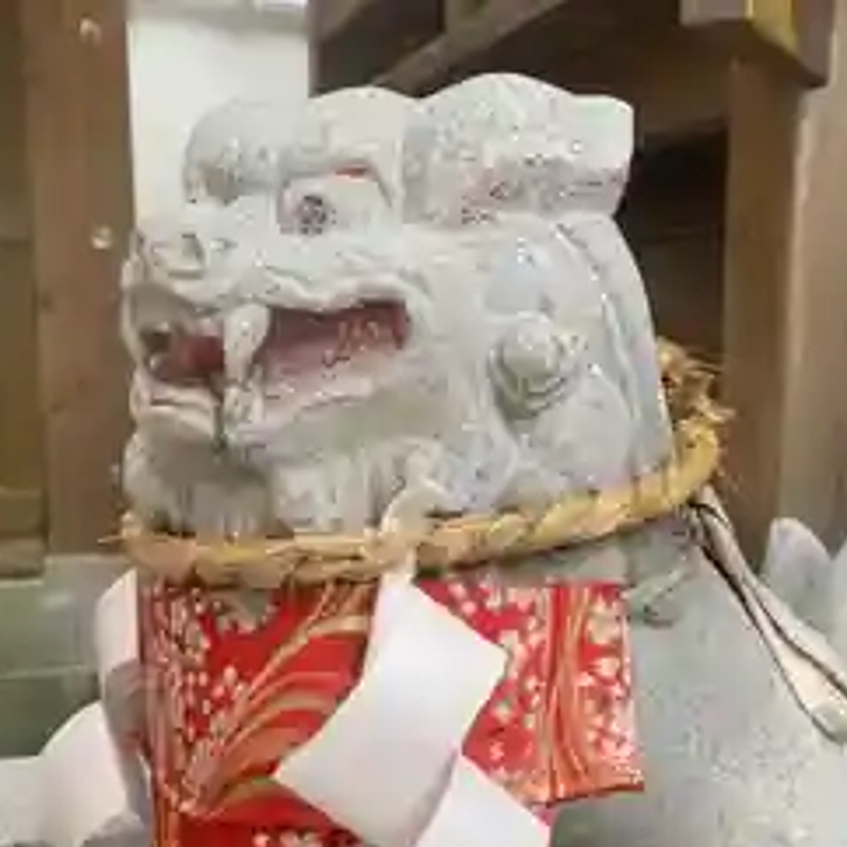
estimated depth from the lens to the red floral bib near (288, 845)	114.2 centimeters
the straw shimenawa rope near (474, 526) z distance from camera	112.6 centimeters
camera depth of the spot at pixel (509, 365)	112.4 centimeters
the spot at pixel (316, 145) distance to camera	111.2 centimeters
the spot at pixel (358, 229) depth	111.0 centimeters
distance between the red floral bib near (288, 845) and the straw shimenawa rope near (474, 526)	17.8 centimeters
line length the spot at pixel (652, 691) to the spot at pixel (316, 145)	31.9 centimeters
